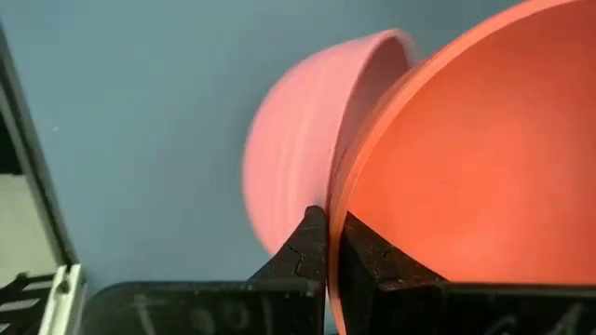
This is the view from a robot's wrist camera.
Pixel (33, 190) is at a depth of 0.235 m.
Out of pixel (98, 204) and pixel (166, 46), the one further from the camera is pixel (98, 204).
The distance from pixel (159, 179) to pixel (482, 238) is 0.221 m.
As the crow flies, pixel (432, 150) to pixel (33, 190) is 0.289 m.
From where the picture was taken, pixel (434, 277) is about 0.060 m away.
The range from the camera to pixel (432, 150) is 0.123 m.
